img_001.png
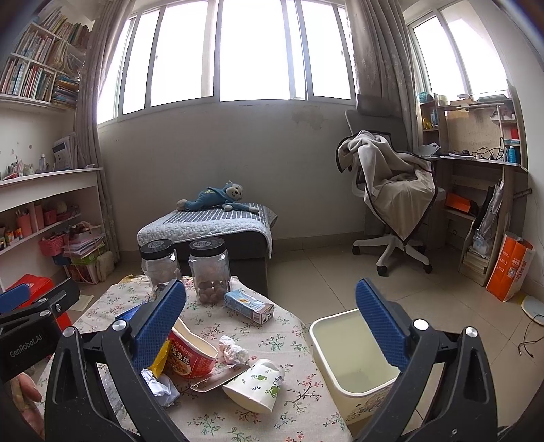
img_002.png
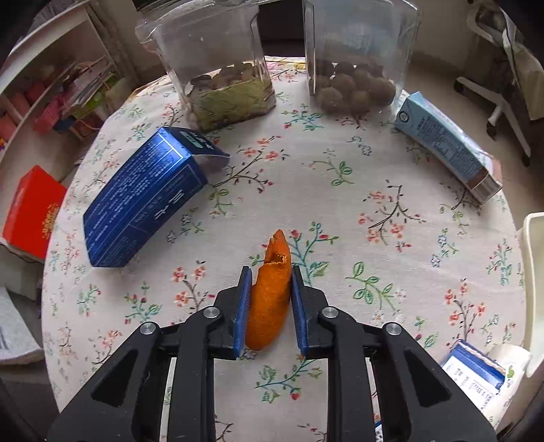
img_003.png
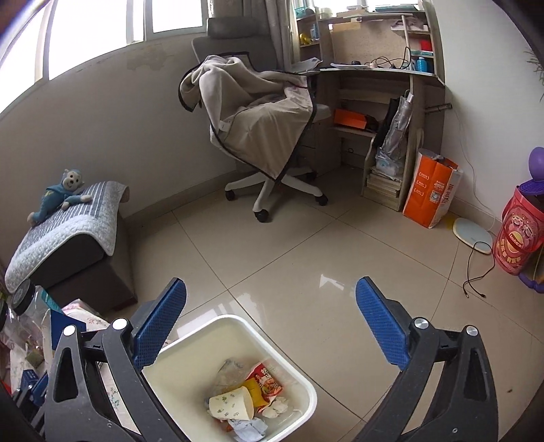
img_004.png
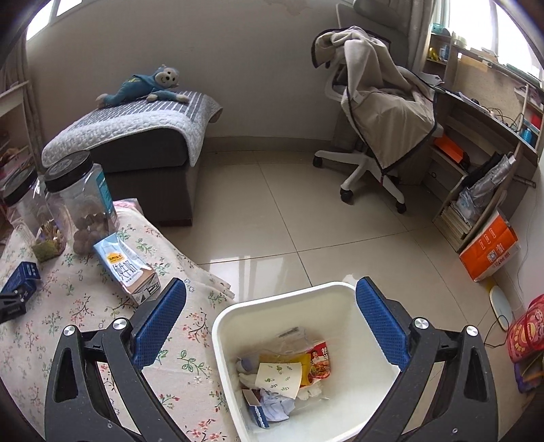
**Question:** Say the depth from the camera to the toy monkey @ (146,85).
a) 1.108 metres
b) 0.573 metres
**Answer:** b) 0.573 metres

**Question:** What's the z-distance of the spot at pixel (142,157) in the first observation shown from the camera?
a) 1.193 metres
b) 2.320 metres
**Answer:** a) 1.193 metres

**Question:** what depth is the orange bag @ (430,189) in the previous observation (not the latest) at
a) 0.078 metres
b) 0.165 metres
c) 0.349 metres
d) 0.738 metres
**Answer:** d) 0.738 metres

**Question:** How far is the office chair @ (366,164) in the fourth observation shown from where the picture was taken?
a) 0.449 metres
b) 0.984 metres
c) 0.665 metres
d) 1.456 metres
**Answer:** b) 0.984 metres

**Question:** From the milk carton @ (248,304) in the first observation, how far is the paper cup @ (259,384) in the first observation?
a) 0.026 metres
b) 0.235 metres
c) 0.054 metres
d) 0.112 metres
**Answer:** b) 0.235 metres

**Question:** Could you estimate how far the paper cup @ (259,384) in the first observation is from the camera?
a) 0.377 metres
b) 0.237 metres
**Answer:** b) 0.237 metres

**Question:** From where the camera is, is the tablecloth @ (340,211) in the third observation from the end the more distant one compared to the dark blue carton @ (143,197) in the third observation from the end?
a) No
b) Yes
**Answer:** b) Yes

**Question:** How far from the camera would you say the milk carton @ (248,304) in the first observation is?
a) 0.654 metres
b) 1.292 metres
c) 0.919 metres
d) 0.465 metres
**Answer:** d) 0.465 metres

